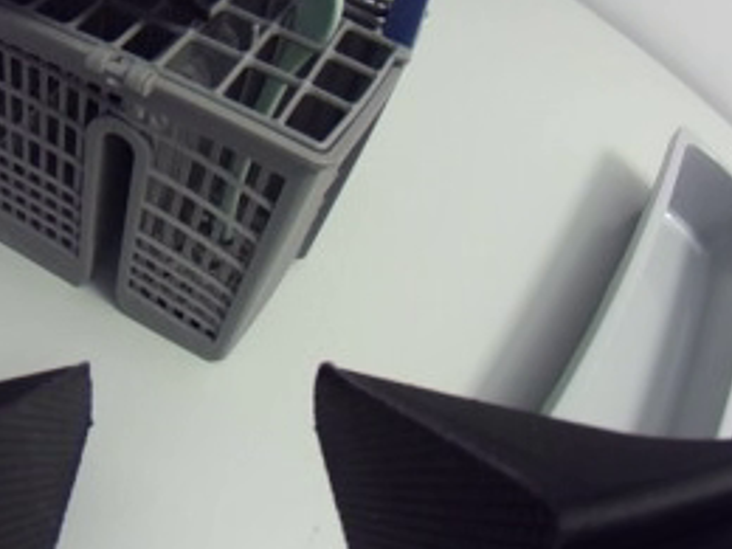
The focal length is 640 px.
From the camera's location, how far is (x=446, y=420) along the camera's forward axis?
8.4 cm

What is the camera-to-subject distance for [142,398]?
222 millimetres

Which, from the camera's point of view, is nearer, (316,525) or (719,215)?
(316,525)

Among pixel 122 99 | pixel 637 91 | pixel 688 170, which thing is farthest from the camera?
pixel 637 91

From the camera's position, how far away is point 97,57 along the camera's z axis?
140 mm

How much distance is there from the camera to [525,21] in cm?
53.4

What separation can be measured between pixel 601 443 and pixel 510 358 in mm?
234

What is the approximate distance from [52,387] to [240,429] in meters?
0.142

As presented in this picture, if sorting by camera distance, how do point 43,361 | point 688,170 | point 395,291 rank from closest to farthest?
point 43,361 → point 395,291 → point 688,170

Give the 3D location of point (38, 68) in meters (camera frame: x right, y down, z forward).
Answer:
(-0.089, -0.057, 0.153)

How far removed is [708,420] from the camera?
27.6 cm

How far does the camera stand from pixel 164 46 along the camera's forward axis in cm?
16.3

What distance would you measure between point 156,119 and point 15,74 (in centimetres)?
4.8

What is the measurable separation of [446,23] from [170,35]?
0.358 meters

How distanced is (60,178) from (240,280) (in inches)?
2.67

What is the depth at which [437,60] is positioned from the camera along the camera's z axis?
433 mm

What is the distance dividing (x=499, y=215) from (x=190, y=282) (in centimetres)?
20.7

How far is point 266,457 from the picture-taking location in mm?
229

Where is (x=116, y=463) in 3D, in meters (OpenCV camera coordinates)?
(-0.084, 0.068, 0.205)

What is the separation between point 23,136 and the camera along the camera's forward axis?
0.178m

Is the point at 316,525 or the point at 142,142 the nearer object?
the point at 142,142

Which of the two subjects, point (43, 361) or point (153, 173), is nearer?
point (153, 173)

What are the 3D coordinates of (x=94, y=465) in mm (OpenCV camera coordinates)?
(-91, 69, 201)
